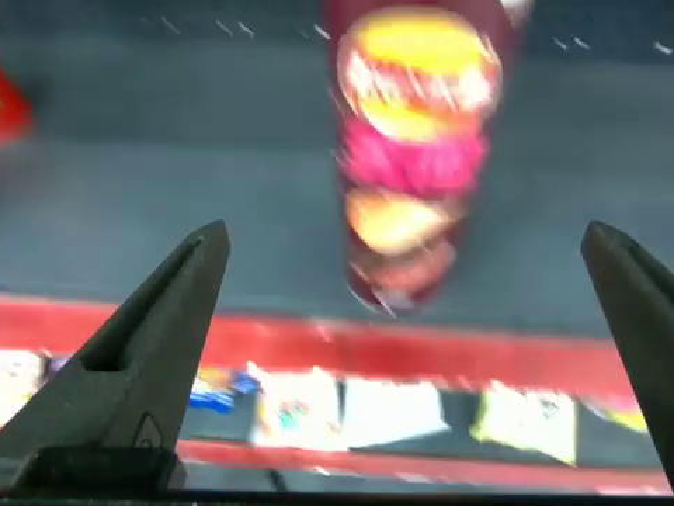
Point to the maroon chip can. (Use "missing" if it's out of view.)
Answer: column 420, row 155
